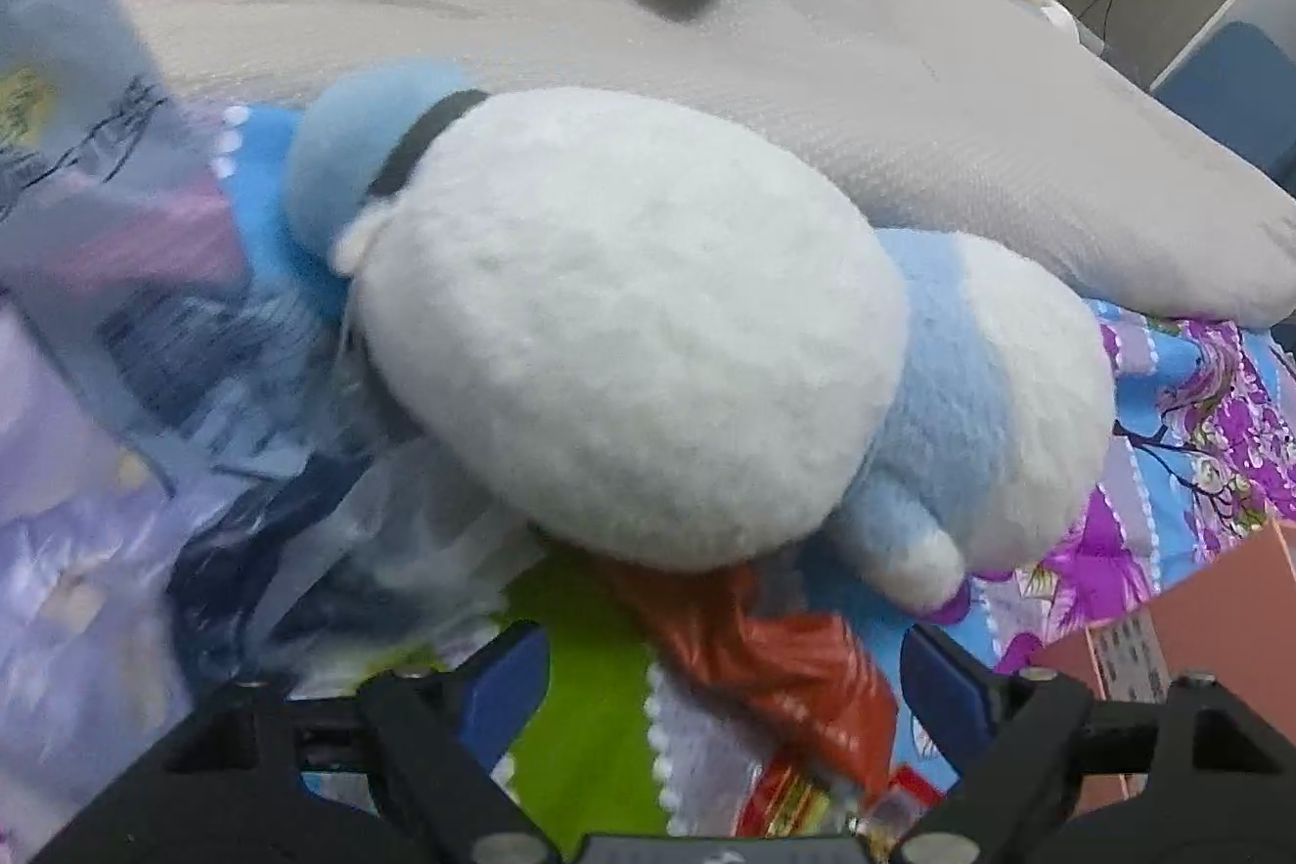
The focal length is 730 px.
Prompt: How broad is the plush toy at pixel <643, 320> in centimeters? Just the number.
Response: 10.2

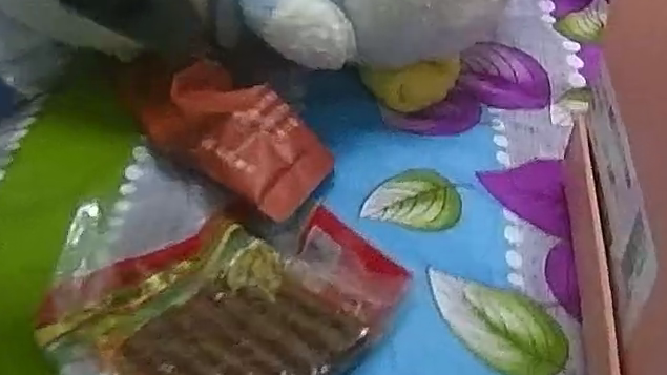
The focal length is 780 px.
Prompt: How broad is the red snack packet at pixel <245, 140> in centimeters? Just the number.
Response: 3.5

